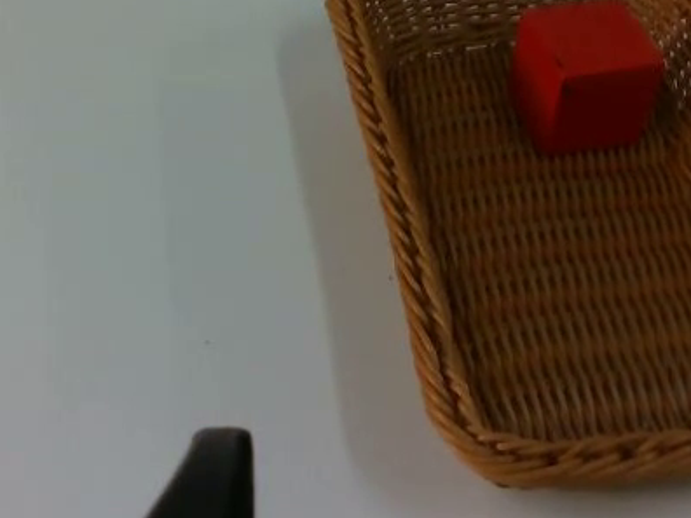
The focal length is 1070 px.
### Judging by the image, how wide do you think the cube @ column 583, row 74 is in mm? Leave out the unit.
69

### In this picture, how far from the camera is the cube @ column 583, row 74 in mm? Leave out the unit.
473

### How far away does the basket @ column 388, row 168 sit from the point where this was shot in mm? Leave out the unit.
446

